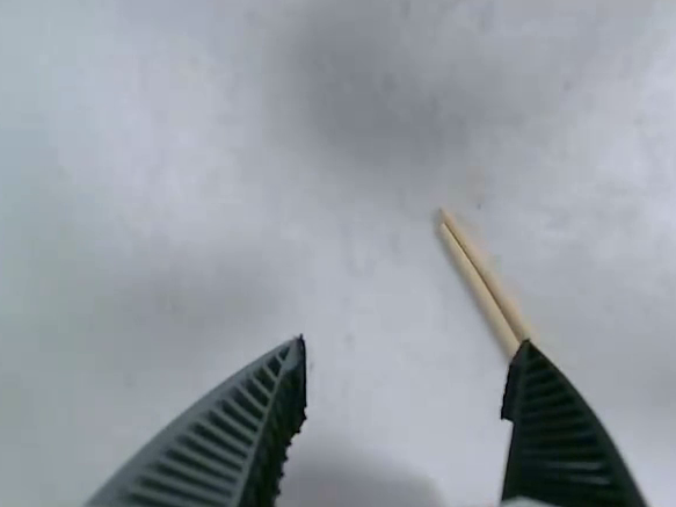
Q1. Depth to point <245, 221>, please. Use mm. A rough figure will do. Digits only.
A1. 250

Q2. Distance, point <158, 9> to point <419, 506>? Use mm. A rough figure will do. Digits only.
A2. 265

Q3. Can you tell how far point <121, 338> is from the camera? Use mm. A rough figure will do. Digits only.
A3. 257

